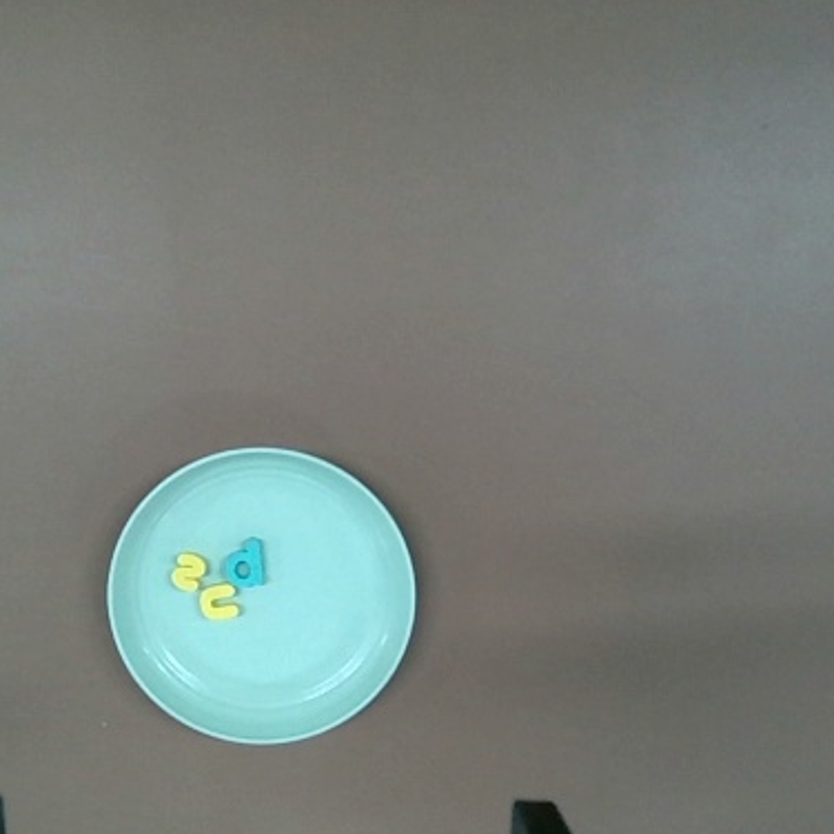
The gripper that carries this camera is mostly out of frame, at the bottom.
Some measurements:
the round mint-green plate at (313,642) forward offset from the fingertips along the gripper's axis: 411 mm
the round mint-green plate at (313,642) left-right offset relative to the gripper: right by 9 mm
